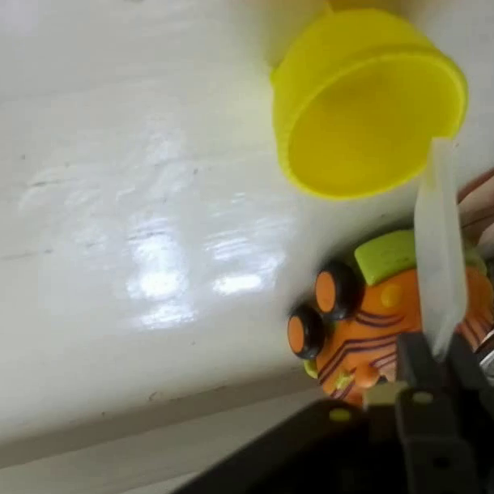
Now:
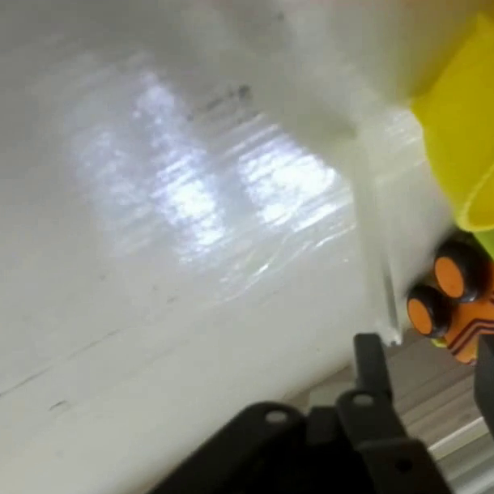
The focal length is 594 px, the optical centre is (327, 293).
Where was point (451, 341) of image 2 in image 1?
[322, 366]
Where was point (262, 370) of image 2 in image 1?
[131, 345]
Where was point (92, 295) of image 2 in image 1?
out of view
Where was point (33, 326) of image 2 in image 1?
out of view
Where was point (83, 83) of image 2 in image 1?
out of view
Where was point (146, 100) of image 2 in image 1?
out of view
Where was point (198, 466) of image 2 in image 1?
on the gripper
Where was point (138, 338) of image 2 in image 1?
out of view
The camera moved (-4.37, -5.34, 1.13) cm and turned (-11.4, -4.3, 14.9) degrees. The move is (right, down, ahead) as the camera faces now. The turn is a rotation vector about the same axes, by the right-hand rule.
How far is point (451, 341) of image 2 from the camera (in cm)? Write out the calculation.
Same point in image 1: (322, 366)
Lens distortion: small
With the camera's turn undone = (322, 366) rotated by (11.4, 4.3, -14.9) degrees = (370, 242)
Shift in y = 242 - 341 = -99 px
Pixels from centre = 242 - 293 = -51 px
Depth = (focal length * move down - pixels from centre * move ahead) / shift = (594 * (-5.34) - (-51) * 1.13) / (-99) = (-3171.96 - (-57.63)) / (-99) = -3114.33 / (-99) = 31.5 cm
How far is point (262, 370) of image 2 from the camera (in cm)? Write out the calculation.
Same point in image 1: (131, 345)
Lens distortion: small
With the camera's turn undone = (131, 345) rotated by (11.4, 4.3, -14.9) degrees = (184, 270)
Shift in y = 270 - 370 = -100 px
Pixels from centre = 270 - 293 = -23 px
Depth = (focal length * move down - pixels from centre * move ahead) / shift = (594 * (-5.34) - (-23) * 1.13) / (-100) = (-3171.96 - (-25.99)) / (-100) = -3145.97 / (-100) = 31.5 cm
